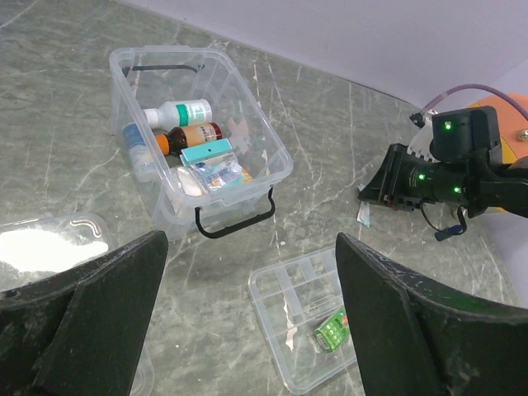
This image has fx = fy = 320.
Input: If I nudge the small green packet at (332,329) closer to the white bottle at (177,112), which way does it travel in the photo, left or right?
Output: Left.
Input: Working leftmost-first in the camera view, which should be grasped before the other, the small green packet at (332,329) or the white bottle at (177,112)?
Output: The white bottle.
Input: Turn the image a quarter turn counterclockwise. Which of the small green packet at (332,329) or the brown bottle at (190,136) would then be further right?
Output: The small green packet.
Input: If the gripper moved a little to the right in this view, would it get closer to the brown bottle at (190,136)?
Output: No.
